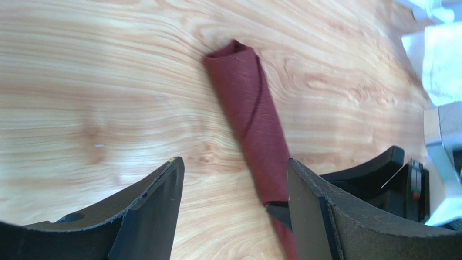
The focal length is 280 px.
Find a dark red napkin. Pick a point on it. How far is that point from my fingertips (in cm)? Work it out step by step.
Where the fingertips would meet: at (234, 165), depth ≈ 14.9 cm
Dark red napkin: at (233, 65), depth ≈ 22.9 cm
Forward = object depth − fingertip depth = 22.9 − 14.9 = 8.0 cm
Right of the fingertips ≈ -0.2 cm
Down from the fingertips ≈ -7.1 cm
Distance = √(forward² + right² + down²) = √(8.0² + (-0.2)² + (-7.1)²) = 10.7 cm
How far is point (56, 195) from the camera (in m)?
0.168
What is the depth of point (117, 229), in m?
0.068
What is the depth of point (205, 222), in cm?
24.4
